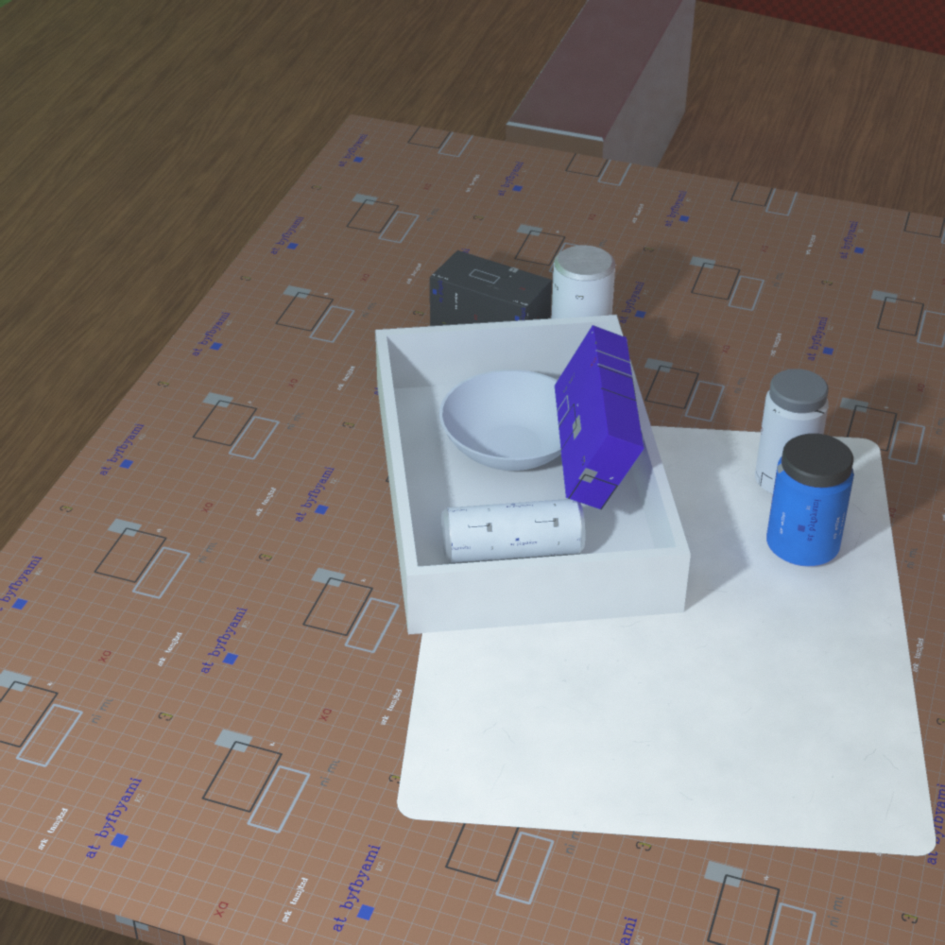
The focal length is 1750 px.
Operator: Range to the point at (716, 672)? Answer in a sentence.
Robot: By my estimate, the point at (716, 672) is 1.59 m from the camera.
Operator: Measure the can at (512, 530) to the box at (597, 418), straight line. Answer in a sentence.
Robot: Measured point to point, the can at (512, 530) and the box at (597, 418) are 0.13 m apart.
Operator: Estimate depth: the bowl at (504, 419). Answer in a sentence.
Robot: From the lens, the bowl at (504, 419) is about 1.85 m away.
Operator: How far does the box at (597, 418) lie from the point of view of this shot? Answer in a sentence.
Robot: By my estimate, the box at (597, 418) is 1.67 m from the camera.
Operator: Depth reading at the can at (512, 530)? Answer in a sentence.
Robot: Relative to the camera, the can at (512, 530) sits at a depth of 1.66 m.
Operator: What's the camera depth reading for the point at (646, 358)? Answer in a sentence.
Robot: By my estimate, the point at (646, 358) is 1.95 m from the camera.
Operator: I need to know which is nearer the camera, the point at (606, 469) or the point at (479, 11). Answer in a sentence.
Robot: Out of the point at (606, 469) and the point at (479, 11), closest to the camera is the point at (606, 469).
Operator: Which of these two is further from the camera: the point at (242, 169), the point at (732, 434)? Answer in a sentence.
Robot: Of the point at (242, 169) and the point at (732, 434), the camera is farther from the point at (242, 169).
